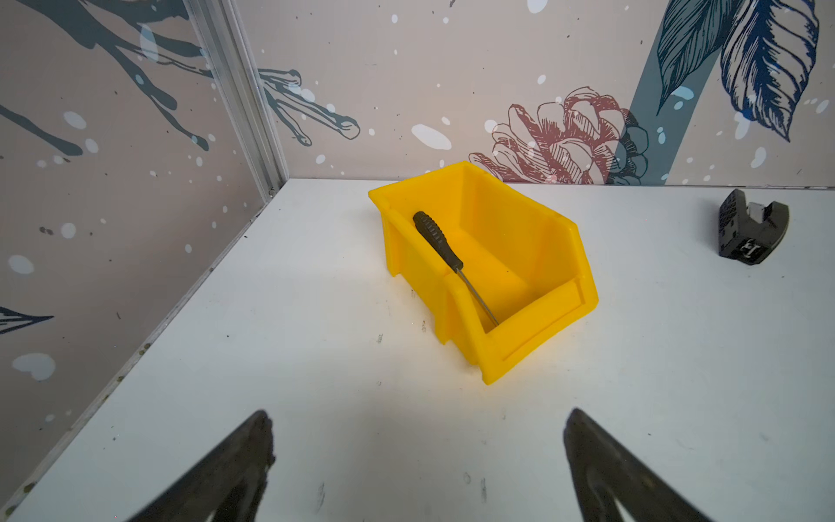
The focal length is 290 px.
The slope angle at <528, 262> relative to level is 88 deg.
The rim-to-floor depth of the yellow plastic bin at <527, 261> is 76 mm.
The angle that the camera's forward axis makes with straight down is 48 deg.
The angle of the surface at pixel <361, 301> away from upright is 90 deg.
